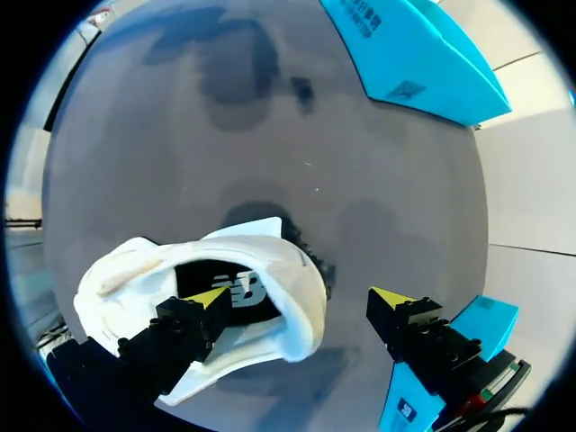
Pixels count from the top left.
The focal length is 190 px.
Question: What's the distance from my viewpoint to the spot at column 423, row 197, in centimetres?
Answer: 22.3 centimetres.

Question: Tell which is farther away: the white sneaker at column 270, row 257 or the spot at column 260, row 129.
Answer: The spot at column 260, row 129.

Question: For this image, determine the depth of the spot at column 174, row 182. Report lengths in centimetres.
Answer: 15.9 centimetres.

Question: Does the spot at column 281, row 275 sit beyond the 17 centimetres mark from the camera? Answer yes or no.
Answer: No.

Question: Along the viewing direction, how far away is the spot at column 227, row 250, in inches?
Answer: 3.8 inches.

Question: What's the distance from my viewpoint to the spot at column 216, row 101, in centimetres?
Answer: 16.4 centimetres.

